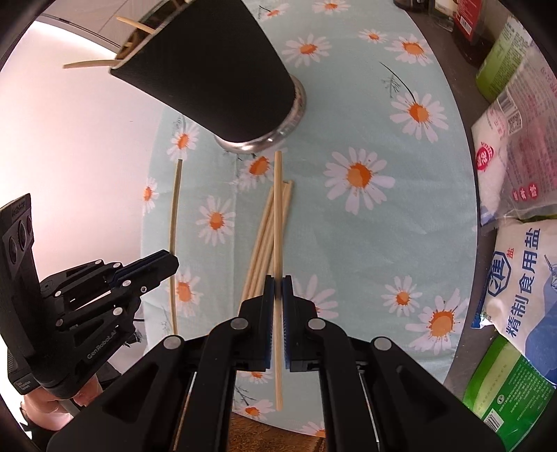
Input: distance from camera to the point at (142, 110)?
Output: It's about 1150 mm away.
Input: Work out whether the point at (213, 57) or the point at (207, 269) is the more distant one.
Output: Farther: the point at (207, 269)
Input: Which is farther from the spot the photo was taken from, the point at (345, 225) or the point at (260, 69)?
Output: That would be the point at (345, 225).
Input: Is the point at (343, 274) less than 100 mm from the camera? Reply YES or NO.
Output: NO
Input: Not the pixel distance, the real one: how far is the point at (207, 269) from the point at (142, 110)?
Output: The distance is about 1587 mm.
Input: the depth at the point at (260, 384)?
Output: Somewhere near 205 mm.
